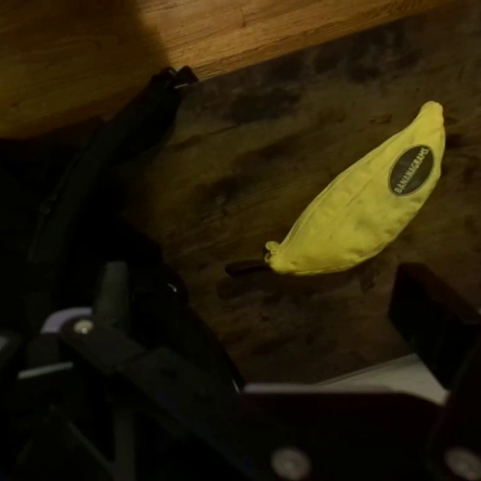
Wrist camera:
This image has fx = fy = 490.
the banana-shaped cloth pouch at (365, 208) real width ... 8 cm
the banana-shaped cloth pouch at (365, 208) len ... 19 cm
